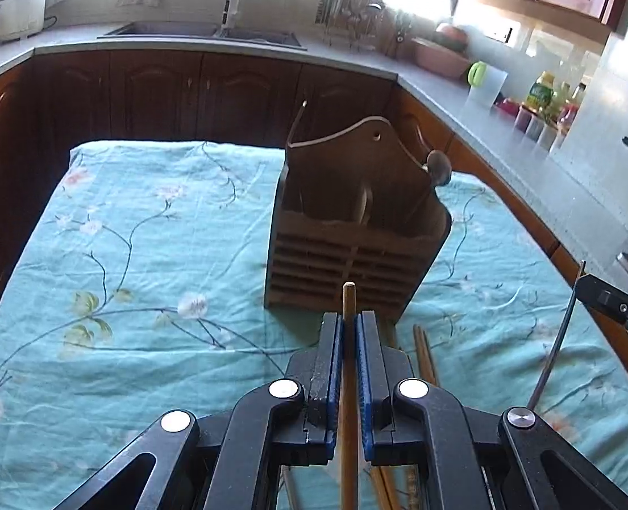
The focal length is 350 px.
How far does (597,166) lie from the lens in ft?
2.259

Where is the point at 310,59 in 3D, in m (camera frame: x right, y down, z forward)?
(-0.025, -0.674, 1.086)

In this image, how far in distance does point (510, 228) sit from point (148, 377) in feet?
1.973

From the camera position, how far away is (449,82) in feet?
4.407

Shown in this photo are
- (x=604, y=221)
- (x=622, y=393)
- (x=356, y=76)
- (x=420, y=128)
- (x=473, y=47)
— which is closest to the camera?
(x=622, y=393)

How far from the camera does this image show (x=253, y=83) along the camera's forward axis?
1.115m

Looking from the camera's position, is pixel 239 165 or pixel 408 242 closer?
pixel 408 242

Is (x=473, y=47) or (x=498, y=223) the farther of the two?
(x=473, y=47)

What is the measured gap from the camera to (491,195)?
0.639 metres

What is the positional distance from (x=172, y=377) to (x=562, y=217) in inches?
26.65

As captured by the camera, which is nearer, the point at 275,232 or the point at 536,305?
the point at 275,232

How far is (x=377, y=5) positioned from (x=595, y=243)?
4.319 ft

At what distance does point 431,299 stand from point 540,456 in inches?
14.23

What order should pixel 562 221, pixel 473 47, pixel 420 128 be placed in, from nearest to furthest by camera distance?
1. pixel 562 221
2. pixel 420 128
3. pixel 473 47

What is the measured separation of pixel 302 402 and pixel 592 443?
0.399 metres

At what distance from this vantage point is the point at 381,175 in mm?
307

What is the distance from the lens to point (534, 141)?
939mm

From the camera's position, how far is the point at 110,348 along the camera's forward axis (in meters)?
0.265

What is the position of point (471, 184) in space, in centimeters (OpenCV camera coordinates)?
(31.4, -13.9, 64.2)

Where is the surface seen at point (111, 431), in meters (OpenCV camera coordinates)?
(-0.159, 0.138, 0.214)

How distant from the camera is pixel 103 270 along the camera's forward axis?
0.324 metres

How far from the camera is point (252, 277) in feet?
1.205

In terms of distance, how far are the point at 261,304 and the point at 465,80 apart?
5.315 ft
